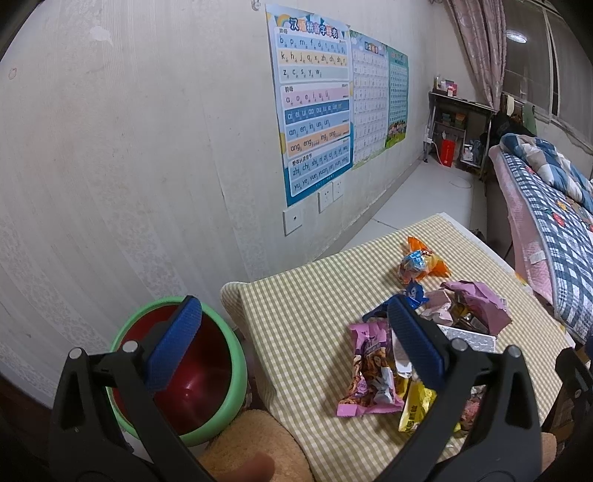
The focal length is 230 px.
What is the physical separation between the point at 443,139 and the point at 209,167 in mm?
2296

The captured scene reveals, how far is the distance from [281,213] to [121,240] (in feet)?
1.445

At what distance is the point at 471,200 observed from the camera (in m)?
1.377

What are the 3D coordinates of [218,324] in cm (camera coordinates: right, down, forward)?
(-10.8, 12.6, 28.8)

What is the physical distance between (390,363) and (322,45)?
76.7cm

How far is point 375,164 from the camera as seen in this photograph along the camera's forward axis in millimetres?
1079

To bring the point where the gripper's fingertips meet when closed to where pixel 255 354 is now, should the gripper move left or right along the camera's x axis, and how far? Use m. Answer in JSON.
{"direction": "left", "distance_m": 0.059}

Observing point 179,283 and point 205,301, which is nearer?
point 179,283

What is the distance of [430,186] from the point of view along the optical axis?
5.115ft

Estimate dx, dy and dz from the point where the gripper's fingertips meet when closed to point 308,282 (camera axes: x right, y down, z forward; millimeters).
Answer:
(23, 48, 249)

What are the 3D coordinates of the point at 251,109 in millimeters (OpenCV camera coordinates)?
(-99, -278, 450)

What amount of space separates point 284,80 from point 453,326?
619 mm

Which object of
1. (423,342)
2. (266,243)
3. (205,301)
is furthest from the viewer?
(266,243)

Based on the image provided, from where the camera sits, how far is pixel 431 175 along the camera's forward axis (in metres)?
1.697

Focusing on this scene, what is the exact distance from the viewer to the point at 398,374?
19.8 centimetres

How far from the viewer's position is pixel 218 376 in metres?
0.324

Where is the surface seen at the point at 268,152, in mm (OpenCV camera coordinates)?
(-67, -202, 540)

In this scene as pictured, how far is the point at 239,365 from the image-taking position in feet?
0.814

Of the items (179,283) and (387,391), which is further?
(179,283)

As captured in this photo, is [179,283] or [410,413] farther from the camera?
[179,283]

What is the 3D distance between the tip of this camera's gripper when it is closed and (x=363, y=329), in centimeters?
19.0

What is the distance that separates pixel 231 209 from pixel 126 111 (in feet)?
1.078

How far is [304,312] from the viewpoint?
1.097ft

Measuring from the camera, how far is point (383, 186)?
1287 millimetres

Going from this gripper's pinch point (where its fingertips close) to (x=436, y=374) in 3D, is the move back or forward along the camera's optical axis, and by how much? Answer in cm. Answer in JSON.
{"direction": "back", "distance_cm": 7.4}

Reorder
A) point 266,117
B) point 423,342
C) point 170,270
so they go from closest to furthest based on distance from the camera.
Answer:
1. point 423,342
2. point 170,270
3. point 266,117

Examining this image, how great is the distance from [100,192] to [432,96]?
96.76 inches
